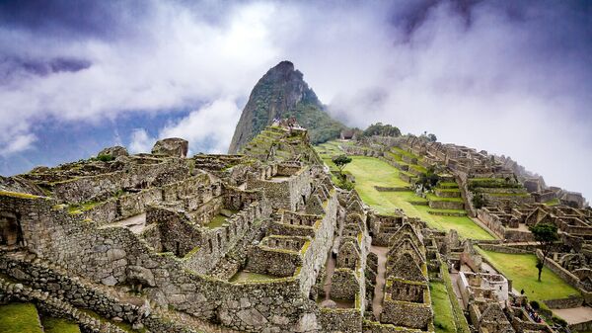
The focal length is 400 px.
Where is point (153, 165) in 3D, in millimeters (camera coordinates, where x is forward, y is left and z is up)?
(24125, 8602, 60)

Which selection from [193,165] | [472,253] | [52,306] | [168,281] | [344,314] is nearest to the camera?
[52,306]

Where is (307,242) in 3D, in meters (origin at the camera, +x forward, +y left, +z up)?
(19.23, -0.55, -3.65)

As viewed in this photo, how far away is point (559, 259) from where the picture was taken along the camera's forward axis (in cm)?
5194

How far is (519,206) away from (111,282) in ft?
259

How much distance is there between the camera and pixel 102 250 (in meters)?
13.4

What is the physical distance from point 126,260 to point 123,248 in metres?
0.43

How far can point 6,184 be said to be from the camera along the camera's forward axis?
608 inches

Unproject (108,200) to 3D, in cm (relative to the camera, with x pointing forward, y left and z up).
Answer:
(1708, 803, -143)

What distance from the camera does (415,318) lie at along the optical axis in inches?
870

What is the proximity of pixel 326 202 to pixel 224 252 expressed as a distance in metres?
11.9

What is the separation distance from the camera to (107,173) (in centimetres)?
2183

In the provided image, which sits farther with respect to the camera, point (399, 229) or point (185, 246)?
point (399, 229)

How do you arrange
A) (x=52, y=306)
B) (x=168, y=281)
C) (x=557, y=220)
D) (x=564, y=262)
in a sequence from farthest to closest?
(x=557, y=220), (x=564, y=262), (x=168, y=281), (x=52, y=306)

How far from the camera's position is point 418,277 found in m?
26.2

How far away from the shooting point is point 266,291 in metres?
14.9

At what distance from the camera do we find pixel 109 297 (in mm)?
12766

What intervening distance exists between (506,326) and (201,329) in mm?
24158

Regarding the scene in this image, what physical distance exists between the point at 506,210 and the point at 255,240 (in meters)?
66.2

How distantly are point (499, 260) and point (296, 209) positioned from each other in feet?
127

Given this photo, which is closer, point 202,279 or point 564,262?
point 202,279

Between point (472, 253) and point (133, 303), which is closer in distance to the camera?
point (133, 303)

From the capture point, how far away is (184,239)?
1598 centimetres
